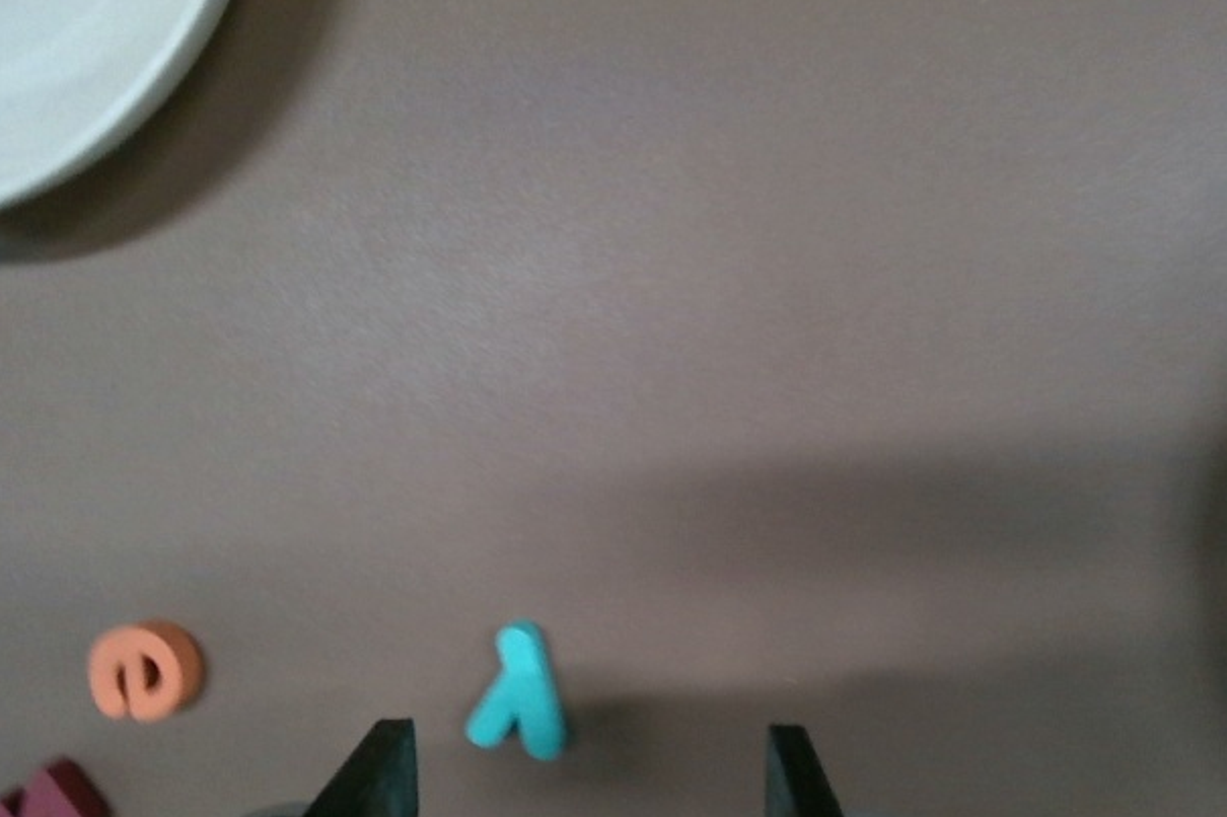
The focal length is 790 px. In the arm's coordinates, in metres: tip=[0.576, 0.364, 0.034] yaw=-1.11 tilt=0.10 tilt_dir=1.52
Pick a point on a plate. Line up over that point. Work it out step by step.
Plate: at (90, 53)
Where the gripper would land: (617, 692)
Gap right in the picture ≈ -0.120 m
Gap up in the picture ≈ 0.158 m
Picture right, in the arm's axes = (cos(yaw), sin(yaw)) = (cos(-1.11), sin(-1.11)) = (0.445, -0.896)
Picture up, in the arm's axes = (-sin(yaw), cos(yaw)) = (0.896, 0.445)
Move = gap right × picture right + gap up × picture up = -0.120 × (0.445, -0.896) + 0.158 × (0.896, 0.445) = (0.088, 0.178) m
New position = tip + move = (0.576, 0.364) + (0.088, 0.178) = (0.664, 0.542) m
Length of the move = √(0.088² + 0.178²) = 0.199 m
Lined up before moving (within 0.02 m)? 0.199 ≥ 0.02, so no
